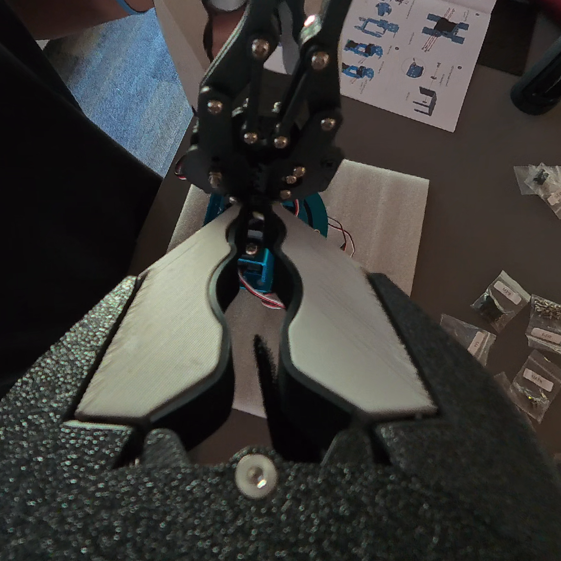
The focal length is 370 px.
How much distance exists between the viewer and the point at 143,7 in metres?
0.29

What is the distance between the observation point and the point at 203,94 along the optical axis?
10.0cm

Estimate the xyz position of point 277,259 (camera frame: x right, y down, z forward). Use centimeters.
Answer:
(-0.1, -0.7, 10.3)

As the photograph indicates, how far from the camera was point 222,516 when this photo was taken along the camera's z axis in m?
0.05

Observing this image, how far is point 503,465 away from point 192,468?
0.05m

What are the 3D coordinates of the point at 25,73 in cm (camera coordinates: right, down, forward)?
(-19.2, -15.6, 24.7)

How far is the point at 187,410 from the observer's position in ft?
0.23

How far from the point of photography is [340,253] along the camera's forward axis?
104mm

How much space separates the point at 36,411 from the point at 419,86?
1.825ft

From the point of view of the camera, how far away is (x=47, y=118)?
10.78 inches

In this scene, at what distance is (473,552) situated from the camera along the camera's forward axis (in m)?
0.05

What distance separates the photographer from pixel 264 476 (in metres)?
0.06
